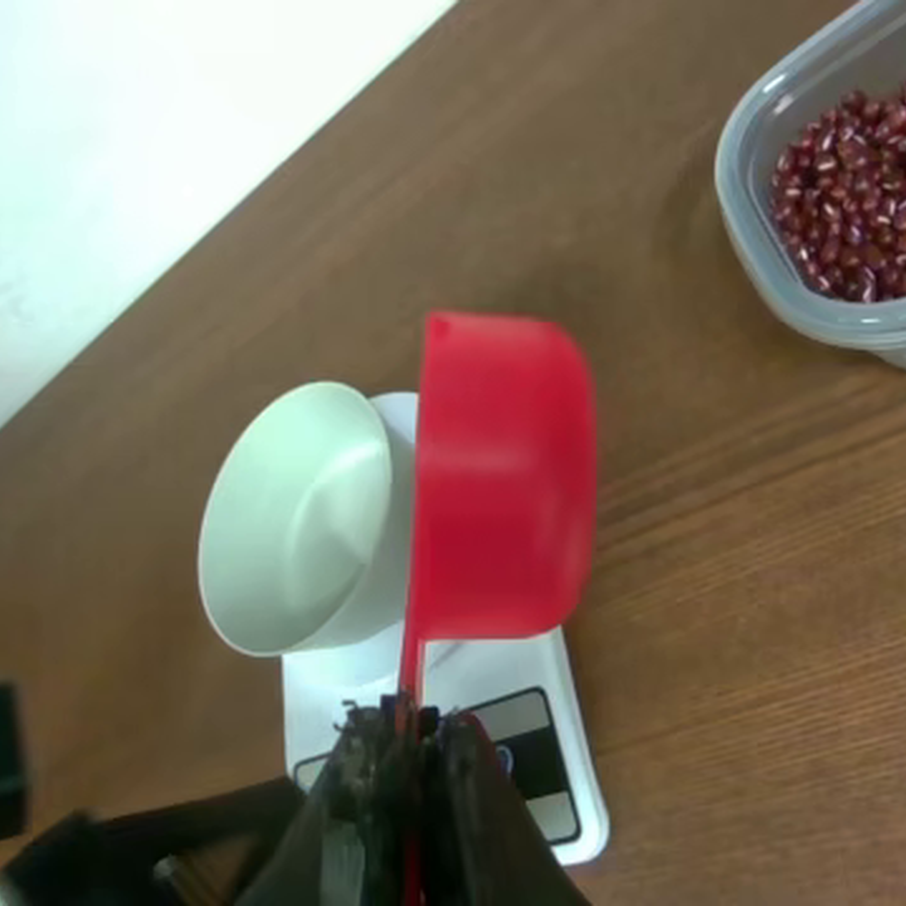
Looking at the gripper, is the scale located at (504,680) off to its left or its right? Right.
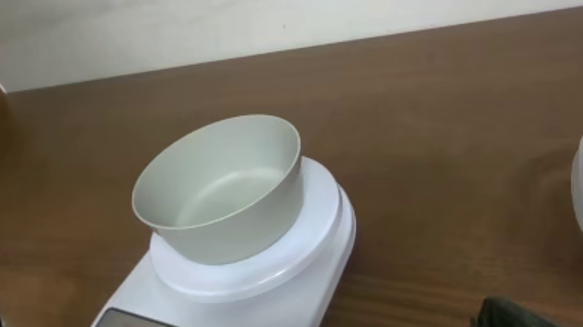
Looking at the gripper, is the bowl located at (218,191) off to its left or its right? Left.
